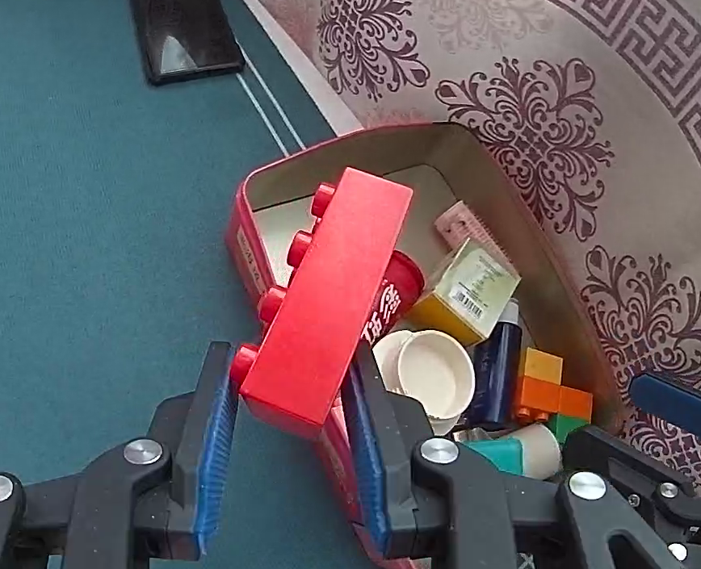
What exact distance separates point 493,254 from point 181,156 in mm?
222

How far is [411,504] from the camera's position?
75 millimetres

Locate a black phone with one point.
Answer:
[182,18]

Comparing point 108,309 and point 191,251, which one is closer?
point 108,309

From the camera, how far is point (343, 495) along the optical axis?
10.10 inches

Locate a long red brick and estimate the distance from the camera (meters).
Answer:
(333, 297), 0.107 meters

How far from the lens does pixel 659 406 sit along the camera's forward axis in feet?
0.61

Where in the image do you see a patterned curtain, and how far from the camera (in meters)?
(535, 14), 0.233 meters

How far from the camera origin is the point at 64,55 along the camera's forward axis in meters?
0.31

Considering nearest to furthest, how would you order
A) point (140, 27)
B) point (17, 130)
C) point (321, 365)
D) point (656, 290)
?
point (321, 365) → point (656, 290) → point (17, 130) → point (140, 27)

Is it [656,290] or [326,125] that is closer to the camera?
[656,290]

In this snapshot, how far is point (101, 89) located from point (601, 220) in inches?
13.98

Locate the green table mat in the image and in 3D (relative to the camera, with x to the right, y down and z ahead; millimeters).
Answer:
[10, 176], at (-224, -68, 266)

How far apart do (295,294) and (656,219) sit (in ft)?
0.75

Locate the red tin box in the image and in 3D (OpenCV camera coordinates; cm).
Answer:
(249,240), at (-5.3, -2.3, 25.6)

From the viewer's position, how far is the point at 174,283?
28.2cm

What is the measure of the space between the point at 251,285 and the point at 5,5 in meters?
0.35

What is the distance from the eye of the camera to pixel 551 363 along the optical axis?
305 millimetres

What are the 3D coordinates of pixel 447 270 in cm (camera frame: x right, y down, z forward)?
(5.7, -0.7, 28.7)

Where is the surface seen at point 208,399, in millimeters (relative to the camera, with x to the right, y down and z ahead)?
(-27, 23, 92)

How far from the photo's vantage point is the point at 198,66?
33.4 centimetres

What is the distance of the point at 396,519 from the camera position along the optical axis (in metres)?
0.07
